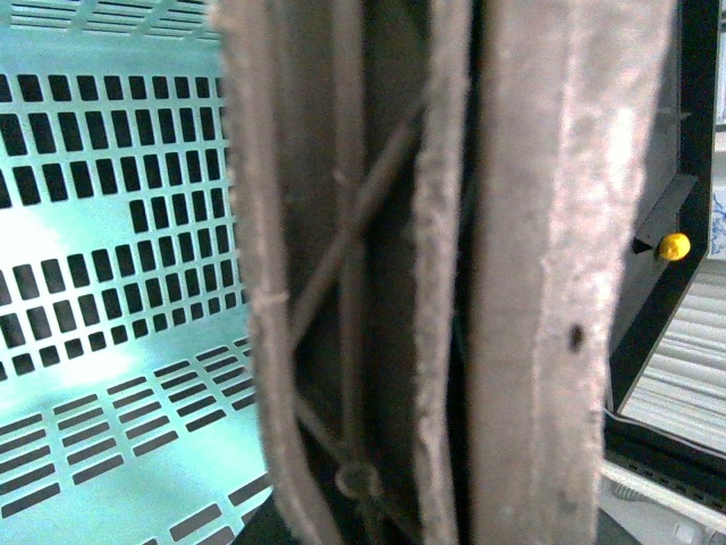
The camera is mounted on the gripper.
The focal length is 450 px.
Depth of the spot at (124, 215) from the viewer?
Estimated at 11.3 inches.
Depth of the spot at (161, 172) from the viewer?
Estimated at 11.6 inches.
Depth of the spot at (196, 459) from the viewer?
Estimated at 9.8 inches.
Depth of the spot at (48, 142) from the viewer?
Estimated at 9.9 inches.
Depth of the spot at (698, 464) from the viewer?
Estimated at 30.8 inches.
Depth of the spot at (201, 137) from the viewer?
Estimated at 12.1 inches.
